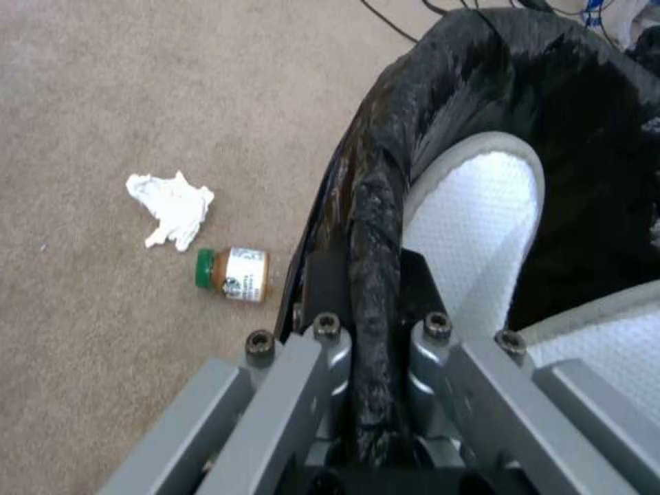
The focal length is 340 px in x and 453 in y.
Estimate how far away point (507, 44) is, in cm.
15.3
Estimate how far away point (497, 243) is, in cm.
18.3
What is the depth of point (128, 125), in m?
0.558
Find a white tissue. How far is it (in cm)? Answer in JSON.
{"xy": [172, 207], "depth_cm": 47.7}
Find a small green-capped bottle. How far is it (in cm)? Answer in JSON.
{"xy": [234, 273], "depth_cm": 43.0}
